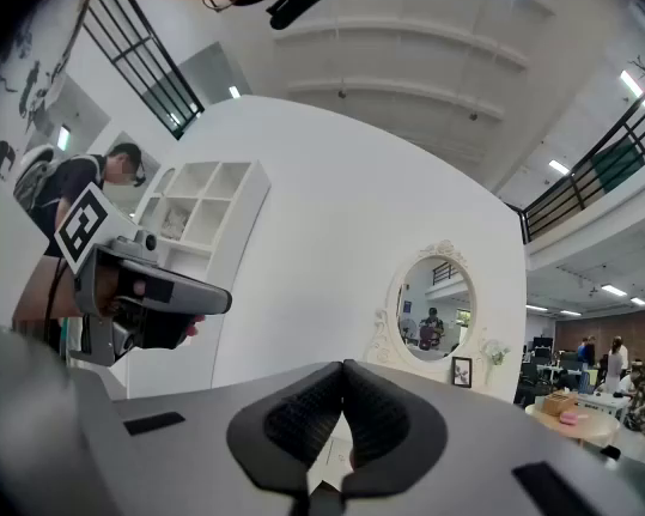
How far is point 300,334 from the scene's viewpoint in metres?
0.987

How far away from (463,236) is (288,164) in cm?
140.9

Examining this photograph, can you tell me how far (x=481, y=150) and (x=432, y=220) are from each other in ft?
11.913

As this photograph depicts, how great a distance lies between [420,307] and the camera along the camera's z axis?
2.998ft

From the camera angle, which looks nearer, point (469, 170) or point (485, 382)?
point (485, 382)

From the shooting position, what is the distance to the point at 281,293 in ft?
3.559

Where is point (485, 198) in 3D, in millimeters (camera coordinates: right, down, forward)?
(1201, -478, 1026)

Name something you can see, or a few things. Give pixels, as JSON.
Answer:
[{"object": "mirror", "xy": [433, 311]}]

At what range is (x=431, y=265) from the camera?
96.8 centimetres

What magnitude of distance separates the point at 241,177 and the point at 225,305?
1.373m

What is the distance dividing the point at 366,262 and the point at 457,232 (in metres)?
0.636

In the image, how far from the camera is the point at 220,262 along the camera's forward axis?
3.383 feet

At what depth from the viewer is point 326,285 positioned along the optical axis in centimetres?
104.7

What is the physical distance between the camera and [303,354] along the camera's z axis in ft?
3.107

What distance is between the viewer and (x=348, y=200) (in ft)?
3.926

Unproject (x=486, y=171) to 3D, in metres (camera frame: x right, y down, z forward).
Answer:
(3.225, -1.822, 2.639)

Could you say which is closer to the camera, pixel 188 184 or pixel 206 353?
pixel 206 353

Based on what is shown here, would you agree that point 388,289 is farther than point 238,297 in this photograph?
No
